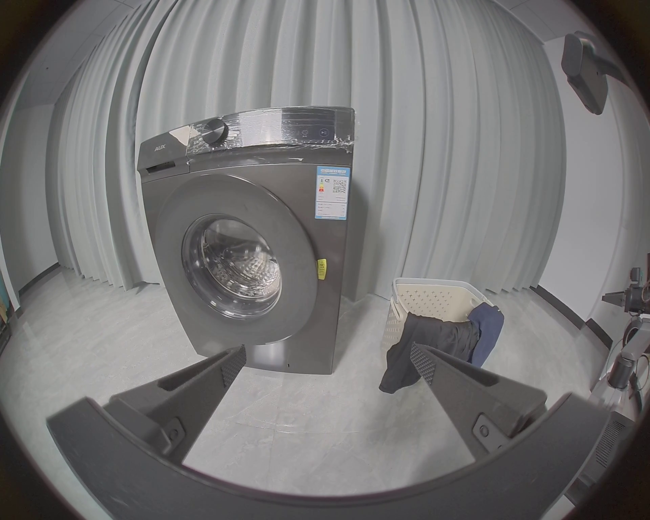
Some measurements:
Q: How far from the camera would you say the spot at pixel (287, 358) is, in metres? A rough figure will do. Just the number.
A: 0.56
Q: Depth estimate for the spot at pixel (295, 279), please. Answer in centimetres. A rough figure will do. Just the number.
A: 39
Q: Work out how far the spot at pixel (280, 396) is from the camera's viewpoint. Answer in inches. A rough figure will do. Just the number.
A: 21
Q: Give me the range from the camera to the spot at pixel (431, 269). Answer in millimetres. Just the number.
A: 1064
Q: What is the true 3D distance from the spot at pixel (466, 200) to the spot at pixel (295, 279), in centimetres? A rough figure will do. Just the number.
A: 106
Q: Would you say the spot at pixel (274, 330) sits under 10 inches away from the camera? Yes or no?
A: No
